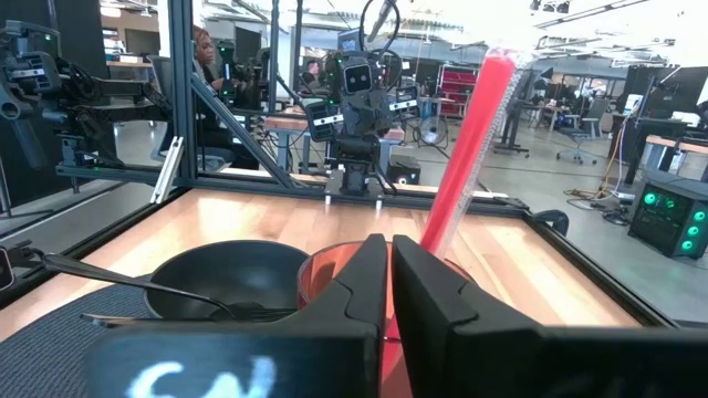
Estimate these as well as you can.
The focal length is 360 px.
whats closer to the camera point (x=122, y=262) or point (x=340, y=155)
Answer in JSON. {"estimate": "point (x=122, y=262)"}
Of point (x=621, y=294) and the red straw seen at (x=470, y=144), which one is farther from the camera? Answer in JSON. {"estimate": "point (x=621, y=294)"}
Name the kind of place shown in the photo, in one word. Lab
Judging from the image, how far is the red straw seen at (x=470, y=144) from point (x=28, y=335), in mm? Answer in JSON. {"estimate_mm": 420}
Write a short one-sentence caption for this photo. A dark gripper reaches toward a long red stick in clear wrapping, near a black bowl and a reddish container.
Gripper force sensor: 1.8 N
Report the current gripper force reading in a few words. 1.8 N
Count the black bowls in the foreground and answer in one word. One
